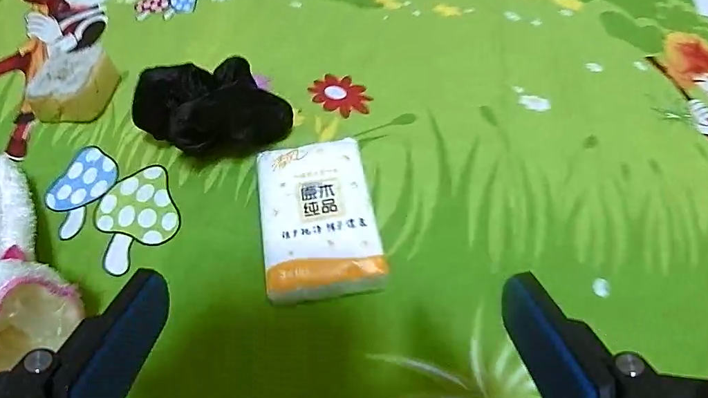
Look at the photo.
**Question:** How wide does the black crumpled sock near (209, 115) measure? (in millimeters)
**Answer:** Around 52 mm across.

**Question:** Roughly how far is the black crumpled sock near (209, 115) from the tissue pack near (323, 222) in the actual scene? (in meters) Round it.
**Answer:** Straight line: 0.08 m.

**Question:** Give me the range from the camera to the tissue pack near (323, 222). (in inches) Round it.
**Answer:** It's roughly 7 in from the lens.

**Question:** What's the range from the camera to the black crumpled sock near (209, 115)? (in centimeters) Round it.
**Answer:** It's roughly 20 cm from the lens.

